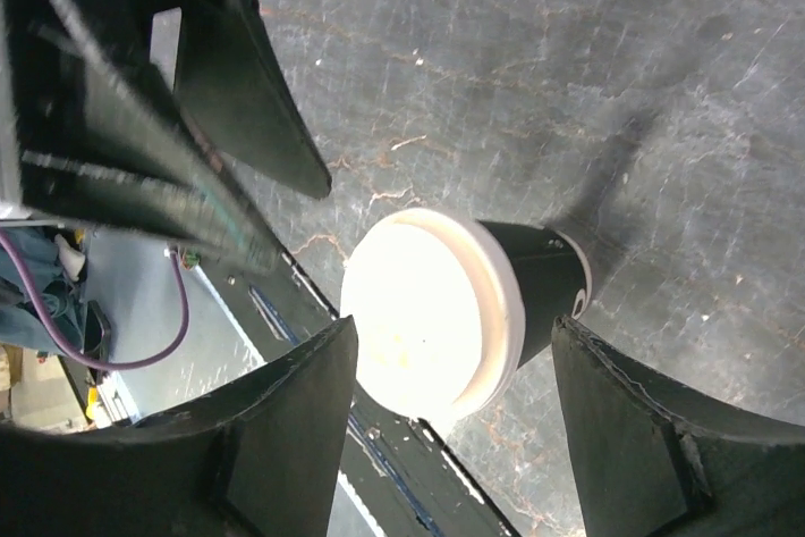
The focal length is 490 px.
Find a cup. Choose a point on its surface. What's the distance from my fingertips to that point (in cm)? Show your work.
Where the fingertips would meet: pixel (453, 327), depth ≈ 15.0 cm
Cup: pixel (459, 286), depth ≈ 17.8 cm
Ahead = object depth - fingertip depth = 17.8 - 15.0 = 2.8 cm
Right of the fingertips ≈ 0.2 cm
Down from the fingertips ≈ -1.1 cm
Distance = √(ahead² + right² + down²) = √(2.8² + 0.2² + (-1.1)²) = 3.0 cm
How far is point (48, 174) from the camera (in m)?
0.156
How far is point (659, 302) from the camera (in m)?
0.251
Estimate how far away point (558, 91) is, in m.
0.270
